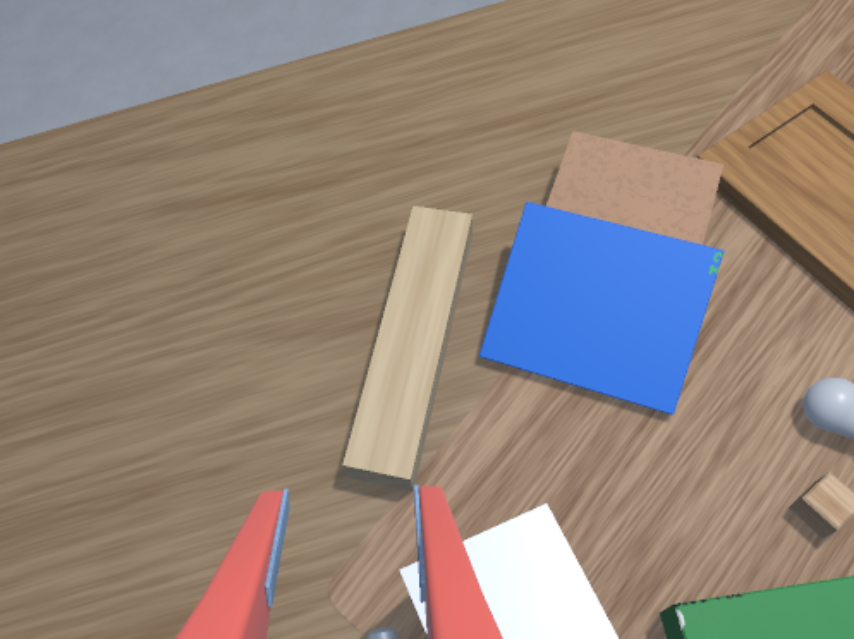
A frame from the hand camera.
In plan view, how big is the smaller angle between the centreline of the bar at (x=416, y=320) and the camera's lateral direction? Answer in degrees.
78°
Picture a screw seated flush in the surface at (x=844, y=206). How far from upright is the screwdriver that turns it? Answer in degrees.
0°
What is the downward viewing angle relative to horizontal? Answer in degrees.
62°
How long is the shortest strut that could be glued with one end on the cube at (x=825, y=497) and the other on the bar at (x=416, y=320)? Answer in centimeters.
15.8 centimetres
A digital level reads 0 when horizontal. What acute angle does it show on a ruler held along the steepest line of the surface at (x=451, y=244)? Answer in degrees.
0°
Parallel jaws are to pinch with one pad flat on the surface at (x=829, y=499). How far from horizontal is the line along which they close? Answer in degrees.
90°
